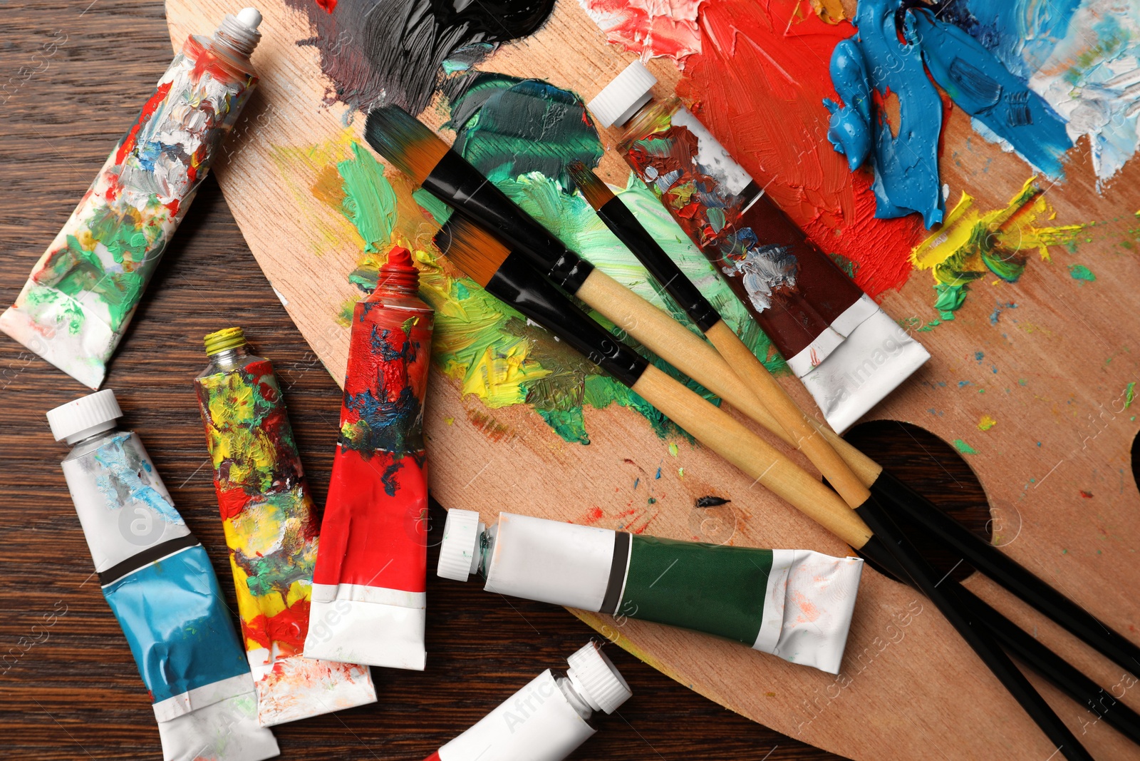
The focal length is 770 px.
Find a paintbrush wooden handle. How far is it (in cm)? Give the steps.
Position in the image: (705, 363)
Edge pixels: (586, 281), (873, 481)
Apparent size = √((873 - 586)² + (481 - 281)²) = 350 px
Real size ≈ 10.0 cm
Distance = focal length × real size / apparent size = 770 × 10.0 / 350 = 22.0 cm
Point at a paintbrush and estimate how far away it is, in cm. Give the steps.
Position in the image: (581, 277)
Edge pixels: (368, 116), (868, 493)
Apparent size = √((868 - 368)² + (493 - 116)²) = 626 px
Real size ≈ 17.8 cm
Distance = focal length × real size / apparent size = 770 × 17.8 / 626 = 21.9 cm
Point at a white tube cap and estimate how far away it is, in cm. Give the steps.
Position in the image: (85, 416)
Edge pixels: (51, 429), (117, 403)
Apparent size = √((117 - 51)² + (429 - 403)²) = 71 px
Real size ≈ 2.1 cm
Distance = focal length × real size / apparent size = 770 × 2.1 / 71 = 22.8 cm
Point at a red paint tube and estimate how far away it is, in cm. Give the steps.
Position in the image: (376, 487)
Edge pixels: (363, 662), (397, 247)
Apparent size = √((397 - 363)² + (662 - 247)²) = 416 px
Real size ≈ 11.8 cm
Distance = focal length × real size / apparent size = 770 × 11.8 / 416 = 21.8 cm
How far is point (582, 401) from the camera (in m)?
0.23
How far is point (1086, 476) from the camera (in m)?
0.22
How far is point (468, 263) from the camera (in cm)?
22.4
